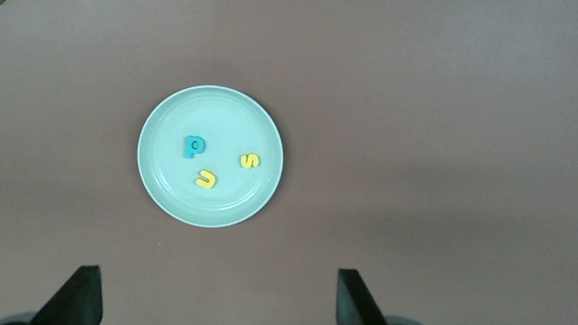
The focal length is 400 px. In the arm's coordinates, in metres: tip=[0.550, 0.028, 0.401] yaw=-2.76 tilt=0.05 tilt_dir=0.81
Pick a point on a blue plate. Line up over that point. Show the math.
Blue plate: pixel (233, 125)
Going straight down, the gripper lands at: (252, 135)
Offset right in the image ≈ -0.027 m
Offset up in the image ≈ 0.014 m
Image right, in the arm's axes = (cos(yaw), sin(yaw)) = (cos(-2.76), sin(-2.76)) = (-0.928, -0.372)
Image up, in the arm's axes = (-sin(yaw), cos(yaw)) = (0.372, -0.928)
Move = offset right × image right + offset up × image up = -0.027 × (-0.928, -0.372) + 0.014 × (0.372, -0.928) = (0.030, -0.003) m
Goal = tip + move = (0.550, 0.028) + (0.030, -0.003) = (0.580, 0.025) m
Distance to move = √(0.030² + (-0.003)²) = 0.030 m
Lined up before the move (within 0.02 m)? 0.030 ≥ 0.02, so no
